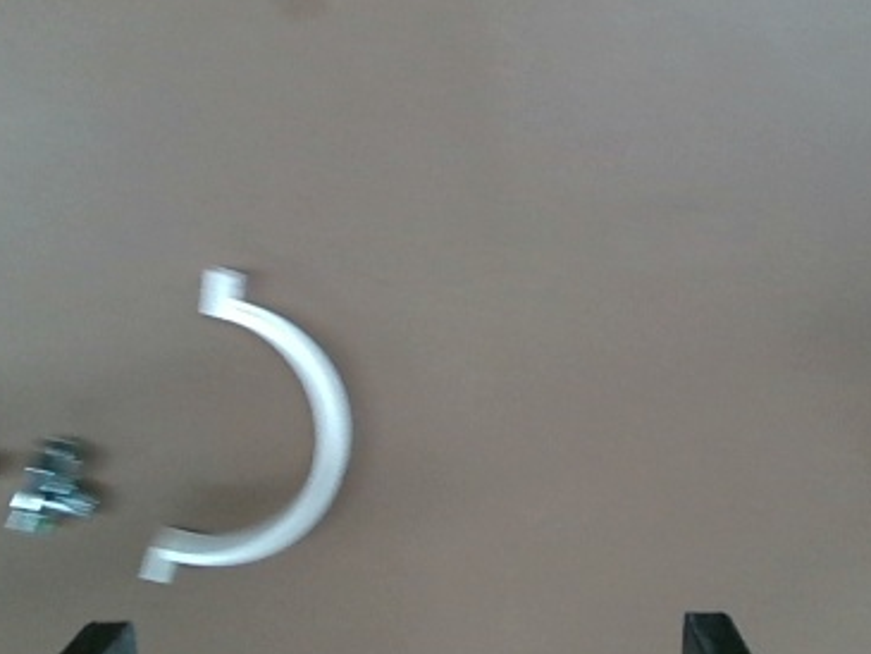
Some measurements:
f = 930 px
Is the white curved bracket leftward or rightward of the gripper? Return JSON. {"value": "left"}
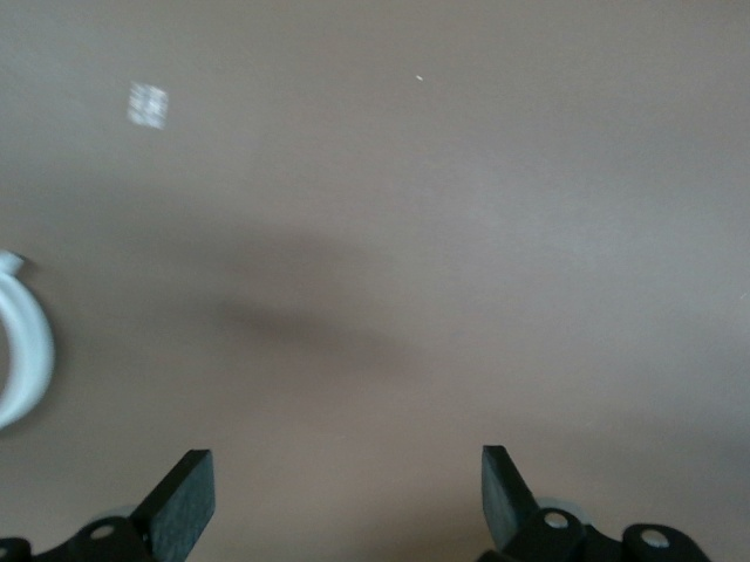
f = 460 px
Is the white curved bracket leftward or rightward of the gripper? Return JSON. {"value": "left"}
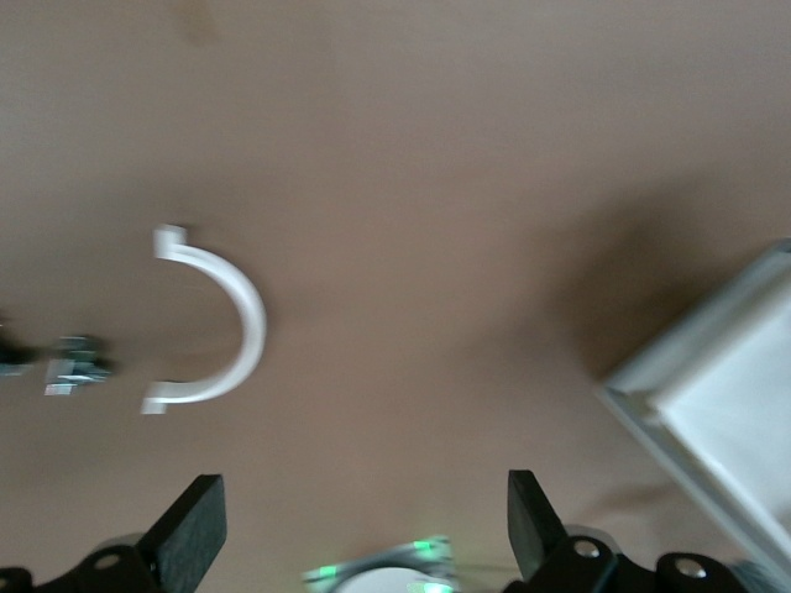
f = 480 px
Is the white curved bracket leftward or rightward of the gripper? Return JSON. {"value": "left"}
